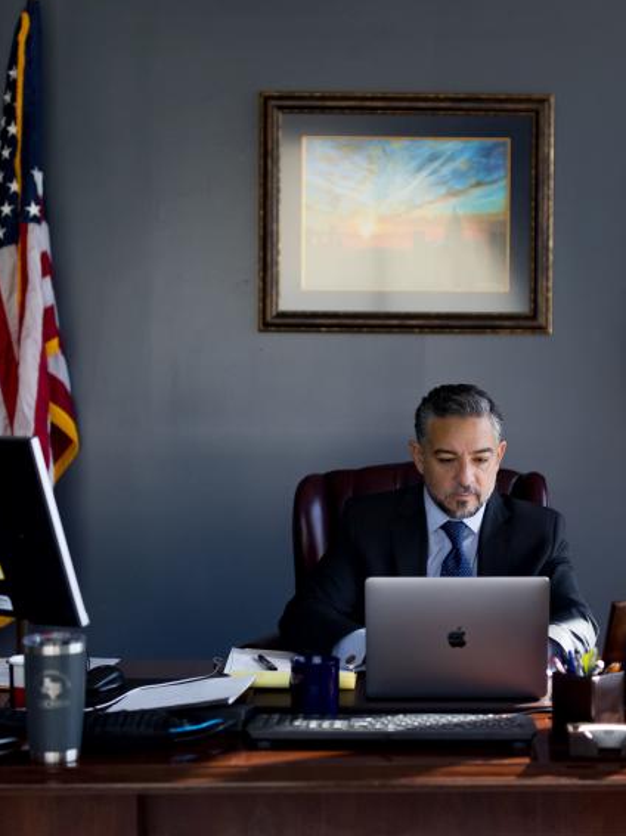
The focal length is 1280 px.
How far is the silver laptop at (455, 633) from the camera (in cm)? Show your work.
Edges: (364, 638), (548, 638)
True size ≈ 28.4 cm
Size in the image = 548 - 364 = 184 px
Depth = focal length × true size / size in the image = 1280 × 28.4 / 184 = 197.6 cm
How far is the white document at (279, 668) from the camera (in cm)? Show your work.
Edges: (223, 665), (356, 679)
True size ≈ 24.0 cm
Size in the image = √((356 - 223)² + (679 - 665)²) = 134 px
Depth = focal length × true size / size in the image = 1280 × 24.0 / 134 = 229.3 cm
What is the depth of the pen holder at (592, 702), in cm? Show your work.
Edges: (551, 706), (625, 706)
True size ≈ 10.6 cm
Size in the image = 625 - 551 = 74 px
Depth = focal length × true size / size in the image = 1280 × 10.6 / 74 = 183.4 cm
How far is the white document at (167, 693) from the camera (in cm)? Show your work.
Edges: (105, 704), (247, 690)
True size ≈ 23.2 cm
Size in the image = √((247 - 105)² + (704 - 690)²) = 143 px
Depth = focal length × true size / size in the image = 1280 × 23.2 / 143 = 207.7 cm
